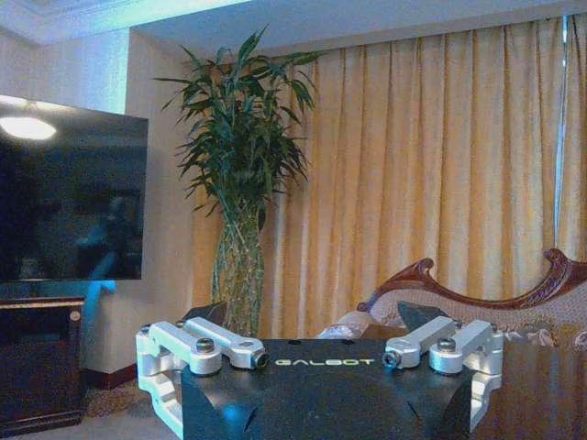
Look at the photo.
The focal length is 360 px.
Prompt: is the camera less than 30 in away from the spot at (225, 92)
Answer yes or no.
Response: No.

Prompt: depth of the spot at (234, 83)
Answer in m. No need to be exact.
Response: 2.03 m.

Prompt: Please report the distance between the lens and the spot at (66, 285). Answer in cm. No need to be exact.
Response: 218 cm.

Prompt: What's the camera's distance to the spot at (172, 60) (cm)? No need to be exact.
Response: 265 cm.

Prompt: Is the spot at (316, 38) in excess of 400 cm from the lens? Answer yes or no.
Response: No.

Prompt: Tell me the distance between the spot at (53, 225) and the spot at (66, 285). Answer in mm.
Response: 488 mm.

